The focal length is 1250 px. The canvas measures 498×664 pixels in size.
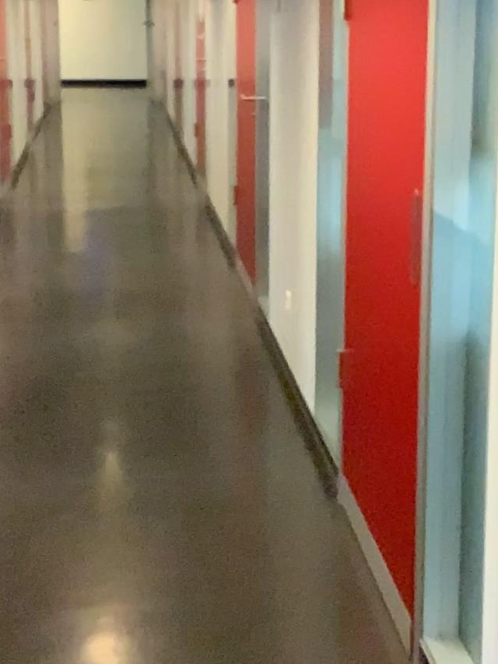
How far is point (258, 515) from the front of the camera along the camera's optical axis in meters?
3.89

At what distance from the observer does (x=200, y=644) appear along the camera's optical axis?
3149mm

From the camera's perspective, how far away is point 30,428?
4.62m

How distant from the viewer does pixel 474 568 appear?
8.23 feet

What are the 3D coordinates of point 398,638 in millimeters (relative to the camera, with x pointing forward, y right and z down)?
(3135, 367, 743)

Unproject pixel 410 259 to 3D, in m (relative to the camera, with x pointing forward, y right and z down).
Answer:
(3.06, 0.40, -0.18)

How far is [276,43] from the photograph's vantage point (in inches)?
188

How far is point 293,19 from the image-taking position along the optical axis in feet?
14.5

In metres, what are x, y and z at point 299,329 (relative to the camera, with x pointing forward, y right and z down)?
(4.60, 0.19, -0.01)

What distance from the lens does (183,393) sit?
197 inches

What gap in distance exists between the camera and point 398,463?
3.20 metres

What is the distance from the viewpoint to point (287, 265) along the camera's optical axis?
4.69 metres
